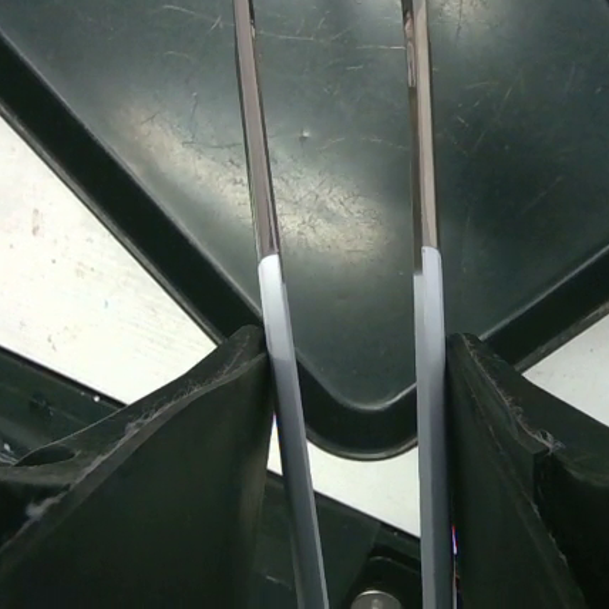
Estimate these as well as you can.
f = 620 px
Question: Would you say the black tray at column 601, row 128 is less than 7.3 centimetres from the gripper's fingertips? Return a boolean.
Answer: false

